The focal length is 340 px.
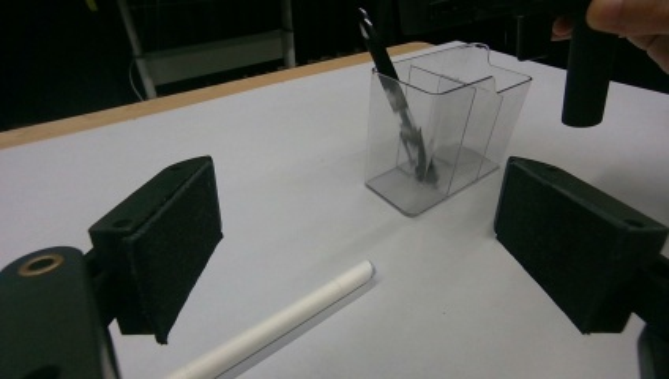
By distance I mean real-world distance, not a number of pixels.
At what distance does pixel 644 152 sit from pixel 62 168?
0.579 m

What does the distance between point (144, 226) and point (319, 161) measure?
0.277 metres

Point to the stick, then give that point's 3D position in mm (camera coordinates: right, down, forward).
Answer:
(291,321), at (-23, 74, 190)

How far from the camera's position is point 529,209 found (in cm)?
7.4

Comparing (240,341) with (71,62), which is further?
(71,62)

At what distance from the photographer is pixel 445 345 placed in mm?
186

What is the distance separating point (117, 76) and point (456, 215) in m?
1.692

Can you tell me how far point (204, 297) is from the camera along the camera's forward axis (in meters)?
0.210

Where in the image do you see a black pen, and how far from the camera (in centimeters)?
(393, 87), 22.9 centimeters

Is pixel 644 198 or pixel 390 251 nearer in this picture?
pixel 390 251

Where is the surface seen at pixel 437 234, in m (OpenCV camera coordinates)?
(0.078, 0.034, 0.254)

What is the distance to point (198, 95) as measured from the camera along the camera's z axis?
20.05 inches

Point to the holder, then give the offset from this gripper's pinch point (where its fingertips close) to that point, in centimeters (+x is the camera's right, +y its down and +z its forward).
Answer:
(445, 133), offset (6.6, -4.4, 11.9)

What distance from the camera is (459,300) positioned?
20.9 cm

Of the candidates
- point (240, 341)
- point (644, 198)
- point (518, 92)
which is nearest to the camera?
point (240, 341)

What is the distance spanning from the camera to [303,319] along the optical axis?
19.4 cm

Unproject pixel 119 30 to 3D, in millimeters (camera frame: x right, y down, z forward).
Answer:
(-886, -653, 1402)

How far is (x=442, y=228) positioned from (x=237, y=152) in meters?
0.210

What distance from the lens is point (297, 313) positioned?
19.3 cm

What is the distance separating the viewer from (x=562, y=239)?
0.215ft
